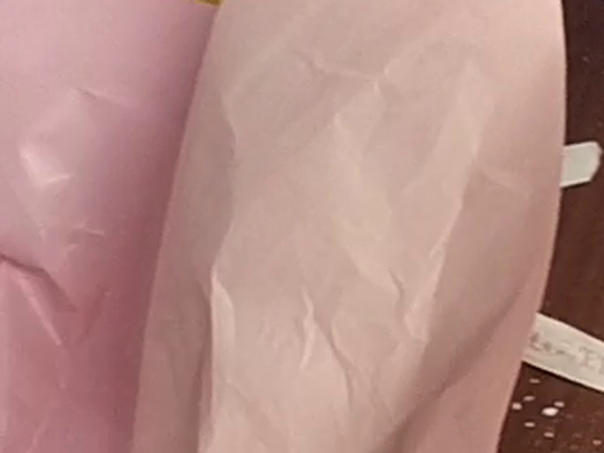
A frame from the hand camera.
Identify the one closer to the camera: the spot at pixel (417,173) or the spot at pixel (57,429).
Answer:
The spot at pixel (417,173).
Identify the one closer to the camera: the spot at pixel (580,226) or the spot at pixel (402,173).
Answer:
The spot at pixel (402,173).
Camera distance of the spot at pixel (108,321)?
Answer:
Roughly 0.240 m.
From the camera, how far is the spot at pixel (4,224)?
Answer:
Roughly 0.234 m.
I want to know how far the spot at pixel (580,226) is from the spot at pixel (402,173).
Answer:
Roughly 0.262 m.
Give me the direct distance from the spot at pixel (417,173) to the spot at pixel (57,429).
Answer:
Roughly 0.190 m.
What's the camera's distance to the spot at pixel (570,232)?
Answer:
Roughly 0.326 m.
